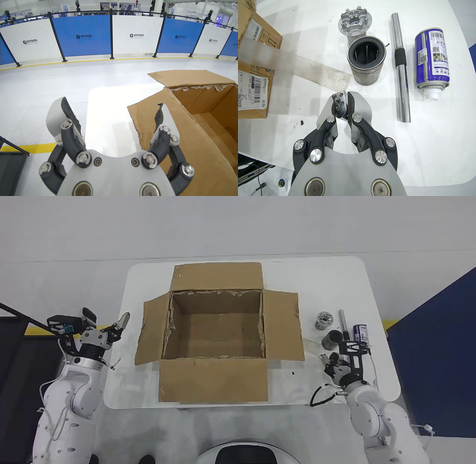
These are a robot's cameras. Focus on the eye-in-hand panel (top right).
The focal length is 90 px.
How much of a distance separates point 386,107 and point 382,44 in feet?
0.342

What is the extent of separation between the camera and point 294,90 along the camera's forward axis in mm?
209

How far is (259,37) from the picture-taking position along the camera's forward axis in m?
0.184

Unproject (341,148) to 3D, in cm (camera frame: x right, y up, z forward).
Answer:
(-1.8, -9.4, 16.8)

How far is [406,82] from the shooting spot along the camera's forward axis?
15.0 centimetres

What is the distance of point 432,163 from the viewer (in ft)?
0.437

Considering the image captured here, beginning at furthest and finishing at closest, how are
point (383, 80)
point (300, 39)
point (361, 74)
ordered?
1. point (300, 39)
2. point (383, 80)
3. point (361, 74)

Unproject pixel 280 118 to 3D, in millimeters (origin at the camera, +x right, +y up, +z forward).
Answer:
(-161, -46, 204)

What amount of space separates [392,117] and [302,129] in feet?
0.594

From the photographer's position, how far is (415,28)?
0.171 metres

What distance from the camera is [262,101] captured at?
19.9cm

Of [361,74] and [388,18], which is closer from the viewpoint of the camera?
[361,74]

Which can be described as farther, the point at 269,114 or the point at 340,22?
the point at 269,114

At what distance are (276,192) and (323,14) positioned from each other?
1530mm

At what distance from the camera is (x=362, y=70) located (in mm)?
119

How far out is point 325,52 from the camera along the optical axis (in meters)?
0.209

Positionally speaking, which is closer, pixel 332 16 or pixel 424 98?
pixel 424 98

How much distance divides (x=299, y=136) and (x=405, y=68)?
0.246 metres

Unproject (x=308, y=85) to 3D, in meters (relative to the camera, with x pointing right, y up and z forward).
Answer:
(-0.098, 0.029, 0.204)

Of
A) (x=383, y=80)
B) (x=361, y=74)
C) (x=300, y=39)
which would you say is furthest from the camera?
(x=300, y=39)

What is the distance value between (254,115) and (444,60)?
13.74 inches

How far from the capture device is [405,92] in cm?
14.9

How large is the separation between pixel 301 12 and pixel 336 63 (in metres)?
0.218
